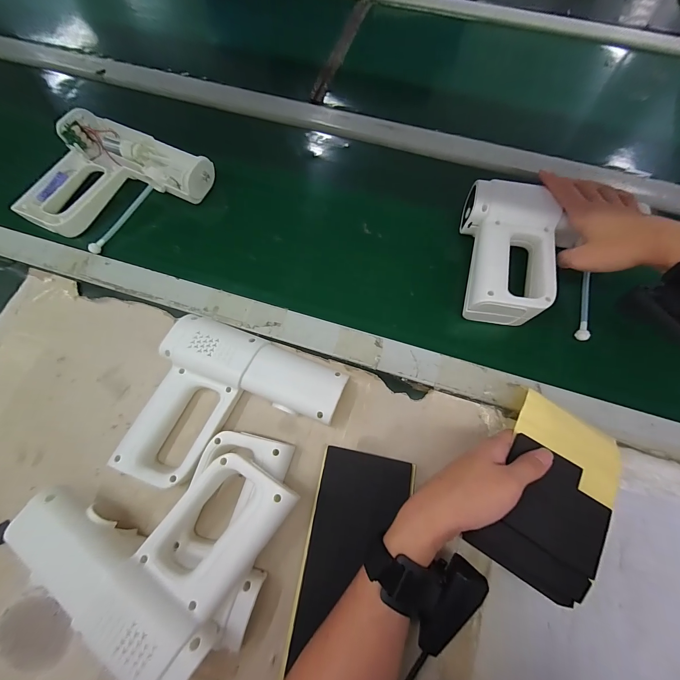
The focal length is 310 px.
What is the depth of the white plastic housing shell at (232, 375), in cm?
33.8
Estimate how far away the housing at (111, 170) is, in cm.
42.6
